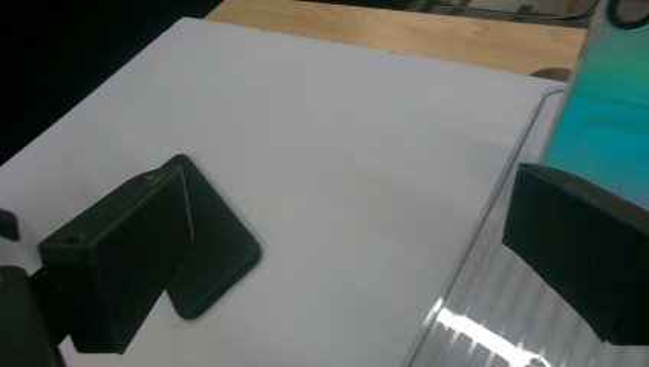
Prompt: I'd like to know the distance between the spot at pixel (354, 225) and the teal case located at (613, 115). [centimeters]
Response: 16.3 cm

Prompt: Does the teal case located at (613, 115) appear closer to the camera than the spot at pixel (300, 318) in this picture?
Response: yes

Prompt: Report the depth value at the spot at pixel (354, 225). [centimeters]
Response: 25.1 cm

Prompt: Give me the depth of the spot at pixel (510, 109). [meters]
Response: 0.270 m

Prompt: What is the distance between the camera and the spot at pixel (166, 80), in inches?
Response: 18.1 in

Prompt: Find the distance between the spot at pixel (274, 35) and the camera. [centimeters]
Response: 44.7 cm

